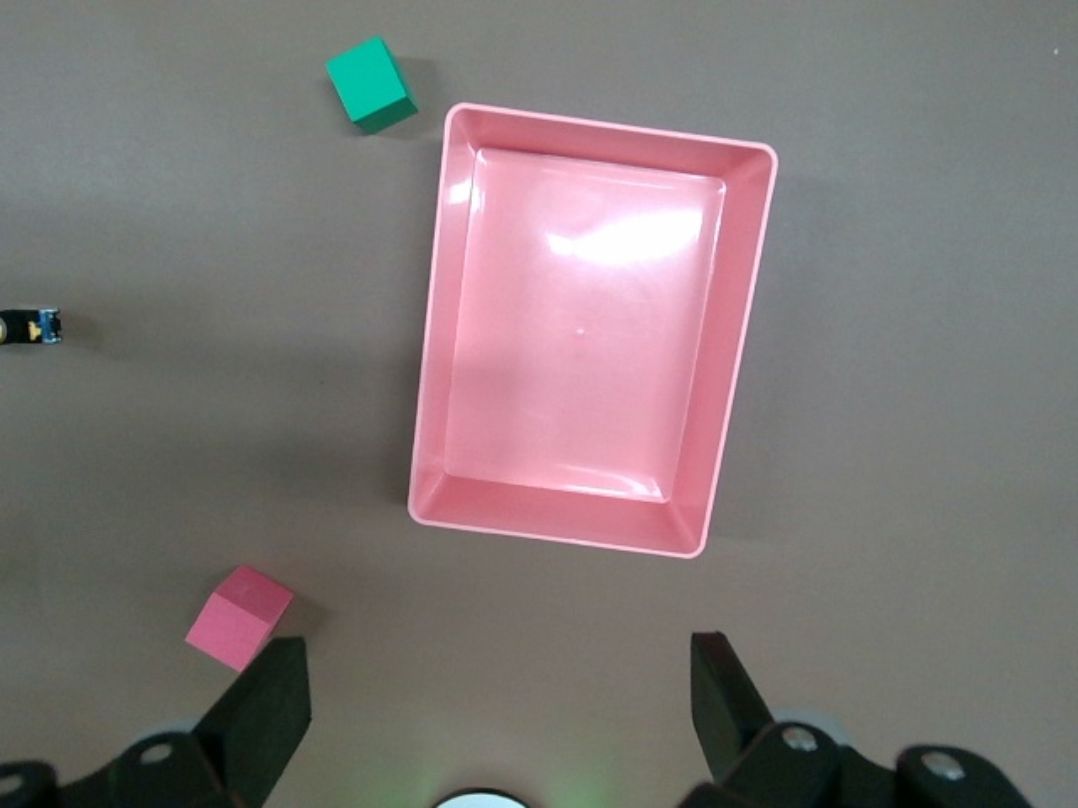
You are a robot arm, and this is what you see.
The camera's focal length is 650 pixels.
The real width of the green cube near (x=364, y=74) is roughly 5.0 cm.
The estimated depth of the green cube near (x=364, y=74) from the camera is 50.6 cm.
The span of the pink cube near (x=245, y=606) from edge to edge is 6.3 cm.
